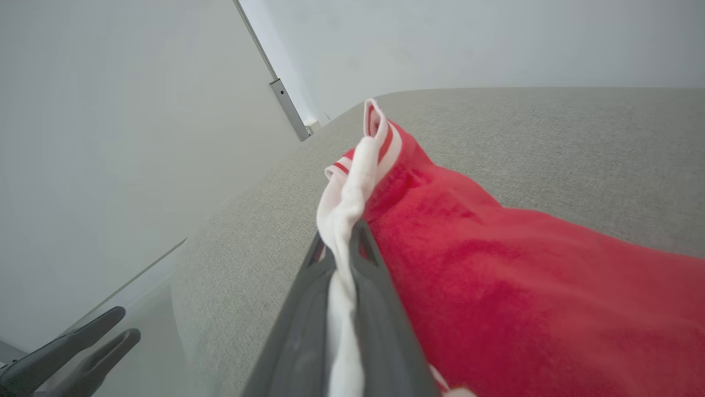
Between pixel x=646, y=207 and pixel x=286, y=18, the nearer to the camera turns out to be pixel x=646, y=207.
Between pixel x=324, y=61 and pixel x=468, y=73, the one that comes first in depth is pixel x=468, y=73.
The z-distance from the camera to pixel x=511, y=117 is twenty-seven centimetres.
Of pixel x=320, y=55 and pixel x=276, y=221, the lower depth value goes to pixel x=276, y=221.
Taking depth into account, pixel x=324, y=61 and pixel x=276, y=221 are sixty-nine centimetres apart.
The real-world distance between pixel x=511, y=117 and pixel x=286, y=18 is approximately eighty-three centimetres.
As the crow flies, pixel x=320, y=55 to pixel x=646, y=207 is eighty-six centimetres.
